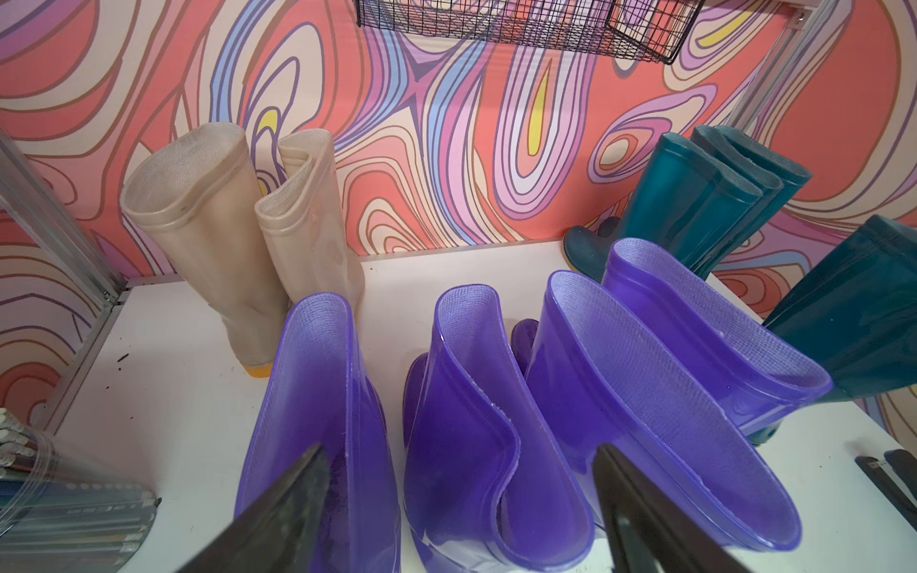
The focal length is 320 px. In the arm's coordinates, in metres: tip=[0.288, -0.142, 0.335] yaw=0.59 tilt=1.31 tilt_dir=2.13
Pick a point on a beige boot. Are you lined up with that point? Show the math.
Beige boot: at (189, 196)
Going straight down, the gripper lands: below the image
Offset right in the image ≈ -0.215 m
Offset up in the image ≈ 0.200 m
Image right, in the arm's axes = (cos(yaw), sin(yaw)) = (cos(0.59), sin(0.59)) = (0.831, 0.556)
Image up, in the arm's axes = (-sin(yaw), cos(yaw)) = (-0.556, 0.831)
Move = offset right * image right + offset up * image up = -0.215 * (0.831, 0.556) + 0.200 * (-0.556, 0.831) = (-0.290, 0.047) m
Target = tip + move = (0.288, -0.142) + (-0.290, 0.047) = (-0.002, -0.095) m
Distance to move = sqrt((-0.290)^2 + 0.047^2) = 0.294 m
Lined up (within 0.02 m)? 0.294 >= 0.02, so no
